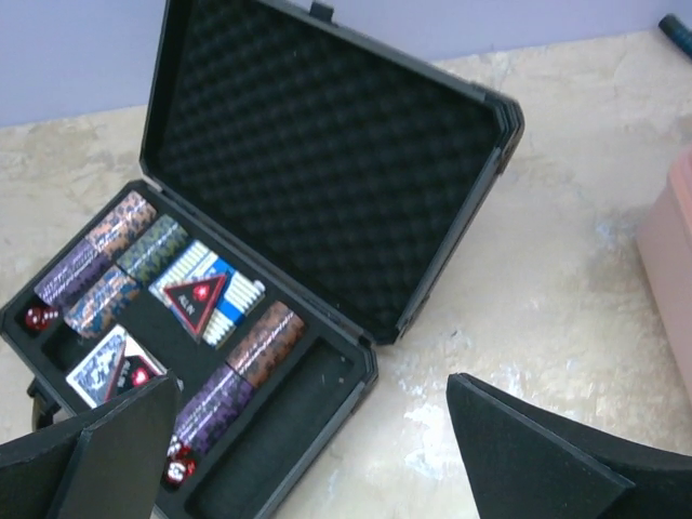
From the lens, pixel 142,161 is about 49.1 cm away.
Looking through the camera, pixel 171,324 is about 41.9 cm away.
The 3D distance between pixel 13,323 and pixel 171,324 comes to 17.1 cm.
